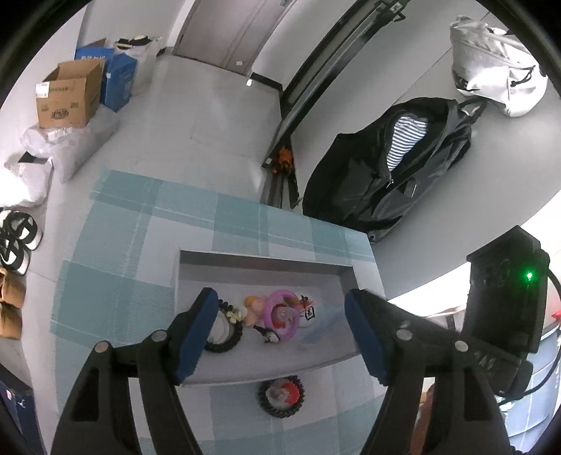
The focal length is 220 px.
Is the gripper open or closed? The gripper is open.
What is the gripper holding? Nothing
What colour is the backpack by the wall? The backpack is black.
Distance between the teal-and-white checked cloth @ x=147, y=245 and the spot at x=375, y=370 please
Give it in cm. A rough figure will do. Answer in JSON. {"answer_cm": 21}
